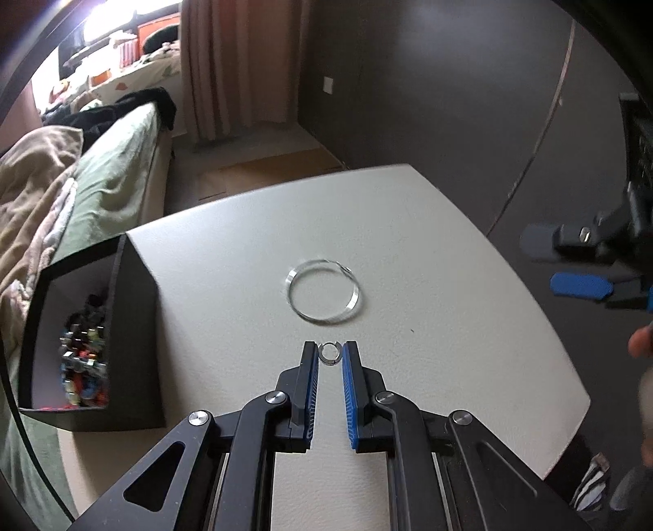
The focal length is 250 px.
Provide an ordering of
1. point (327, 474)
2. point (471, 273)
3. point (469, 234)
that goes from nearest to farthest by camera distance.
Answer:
point (327, 474) < point (471, 273) < point (469, 234)

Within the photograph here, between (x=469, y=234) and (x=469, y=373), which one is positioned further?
(x=469, y=234)

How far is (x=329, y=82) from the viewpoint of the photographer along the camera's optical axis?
0.920m

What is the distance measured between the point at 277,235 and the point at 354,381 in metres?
0.154

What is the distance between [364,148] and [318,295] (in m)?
0.937

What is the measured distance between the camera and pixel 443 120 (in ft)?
1.726

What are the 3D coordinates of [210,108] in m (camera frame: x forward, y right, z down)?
(1.004, -0.640, -0.954)

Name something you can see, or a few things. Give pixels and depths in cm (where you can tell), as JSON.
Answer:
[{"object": "large thin silver hoop", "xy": [324, 291]}, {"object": "white table", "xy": [449, 253], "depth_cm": 20.8}, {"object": "open black box", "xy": [138, 326], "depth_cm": 12.0}, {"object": "small silver ring", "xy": [329, 353]}]

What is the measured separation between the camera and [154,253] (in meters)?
0.187

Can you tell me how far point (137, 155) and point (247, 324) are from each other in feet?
2.213

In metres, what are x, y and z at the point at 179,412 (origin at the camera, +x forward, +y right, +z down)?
(0.119, -0.091, 0.078)

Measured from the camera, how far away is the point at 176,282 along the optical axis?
172 mm

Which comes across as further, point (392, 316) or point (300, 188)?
point (300, 188)

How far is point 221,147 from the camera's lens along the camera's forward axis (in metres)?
1.191

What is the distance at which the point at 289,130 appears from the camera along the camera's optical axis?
52.91 inches

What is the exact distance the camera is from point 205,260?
0.611ft

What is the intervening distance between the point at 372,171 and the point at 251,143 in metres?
1.238

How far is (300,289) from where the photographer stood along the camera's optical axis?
0.586 ft
